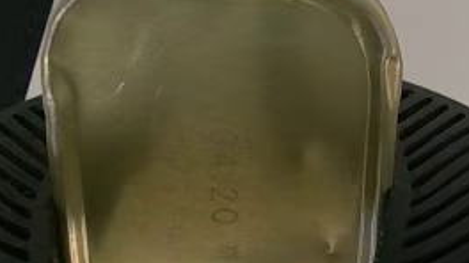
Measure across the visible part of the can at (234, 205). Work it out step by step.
True size ~ 4.3 cm
Edges: (62, 209), (379, 203)
Apparent size = sqrt((379 - 62)**2 + (209 - 203)**2) = 317 px
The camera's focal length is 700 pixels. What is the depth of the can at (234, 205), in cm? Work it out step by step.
Distance = focal length * true size / apparent size = 700 * 4.3 / 317 = 9.5 cm
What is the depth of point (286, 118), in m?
0.093
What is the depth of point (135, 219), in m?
0.096
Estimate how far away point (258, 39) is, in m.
0.090
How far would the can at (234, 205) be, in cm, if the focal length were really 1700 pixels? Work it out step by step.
Distance = focal length * true size / apparent size = 1700 * 4.3 / 317 = 23.1 cm
